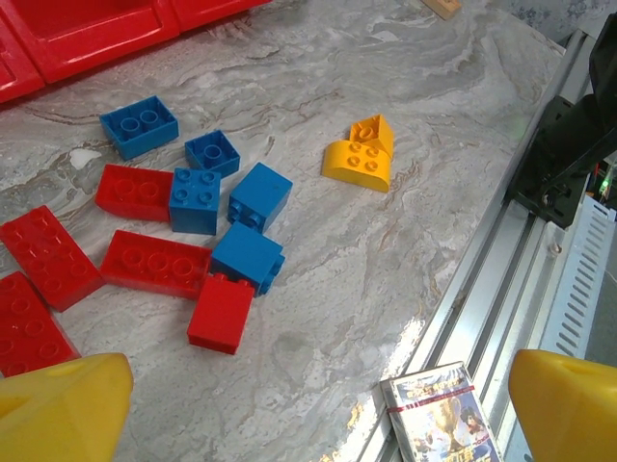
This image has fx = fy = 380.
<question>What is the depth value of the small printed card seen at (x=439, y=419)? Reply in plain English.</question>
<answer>The scene depth at the small printed card seen at (x=439, y=419) is 9.6 inches.</answer>
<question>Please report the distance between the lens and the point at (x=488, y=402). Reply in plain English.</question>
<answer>The point at (x=488, y=402) sits 11.0 inches from the camera.</answer>
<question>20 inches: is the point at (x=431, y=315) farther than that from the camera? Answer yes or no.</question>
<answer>No</answer>
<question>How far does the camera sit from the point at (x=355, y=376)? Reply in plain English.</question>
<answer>Along the camera's viewing axis, the point at (x=355, y=376) is 10.4 inches out.</answer>
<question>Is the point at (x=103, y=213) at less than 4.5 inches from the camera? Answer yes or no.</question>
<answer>No</answer>
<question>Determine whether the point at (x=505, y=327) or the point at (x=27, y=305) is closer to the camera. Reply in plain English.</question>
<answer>Checking the point at (x=505, y=327) against the point at (x=27, y=305), the one with less depth is the point at (x=27, y=305).</answer>
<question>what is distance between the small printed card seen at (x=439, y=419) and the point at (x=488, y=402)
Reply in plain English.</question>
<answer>As the crow flies, the small printed card seen at (x=439, y=419) to the point at (x=488, y=402) is 2.3 inches.</answer>
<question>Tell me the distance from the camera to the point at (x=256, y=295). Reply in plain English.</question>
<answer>The camera sees the point at (x=256, y=295) at a depth of 10.5 inches.</answer>
